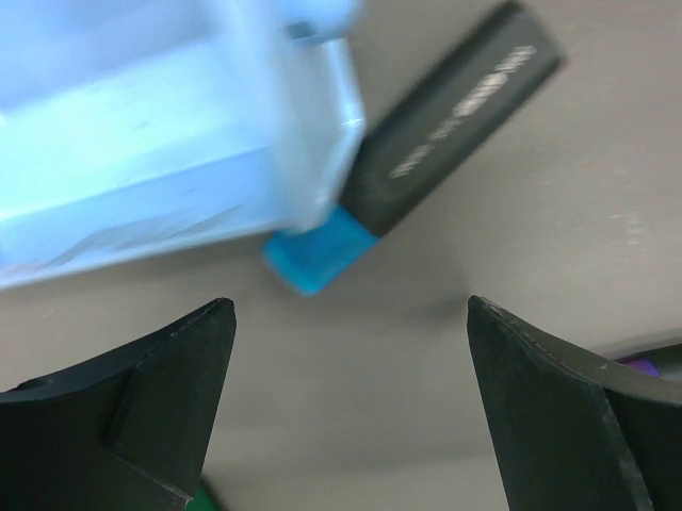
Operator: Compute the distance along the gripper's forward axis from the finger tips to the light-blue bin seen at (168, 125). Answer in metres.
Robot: Approximately 0.041 metres
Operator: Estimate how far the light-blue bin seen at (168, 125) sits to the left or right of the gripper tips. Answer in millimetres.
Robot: 61 millimetres left
